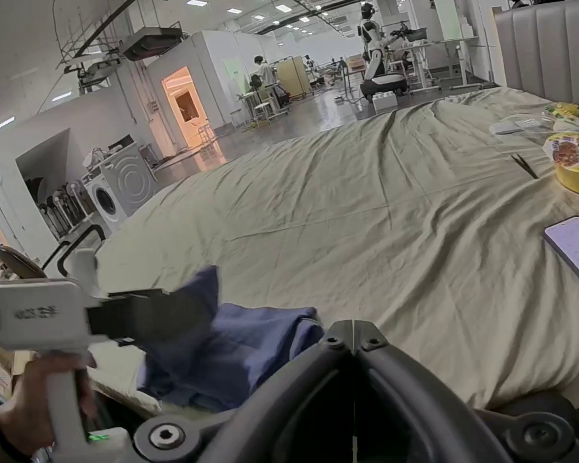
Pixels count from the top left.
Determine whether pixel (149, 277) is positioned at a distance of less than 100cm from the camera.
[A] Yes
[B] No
A
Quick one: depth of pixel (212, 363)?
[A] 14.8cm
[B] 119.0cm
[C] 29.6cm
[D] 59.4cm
C
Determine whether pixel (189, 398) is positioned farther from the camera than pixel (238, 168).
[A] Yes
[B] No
B
